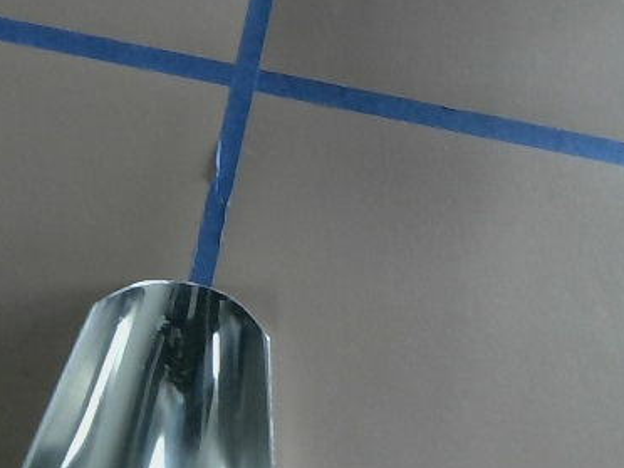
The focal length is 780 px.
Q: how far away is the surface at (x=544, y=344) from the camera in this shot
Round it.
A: 33 centimetres
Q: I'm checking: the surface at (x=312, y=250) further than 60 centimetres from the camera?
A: No
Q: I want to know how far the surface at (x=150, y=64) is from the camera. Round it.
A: 32 centimetres
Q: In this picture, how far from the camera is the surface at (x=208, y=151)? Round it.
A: 32 centimetres
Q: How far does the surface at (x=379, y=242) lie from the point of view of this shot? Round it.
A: 33 centimetres
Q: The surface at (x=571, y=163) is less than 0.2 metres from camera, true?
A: No
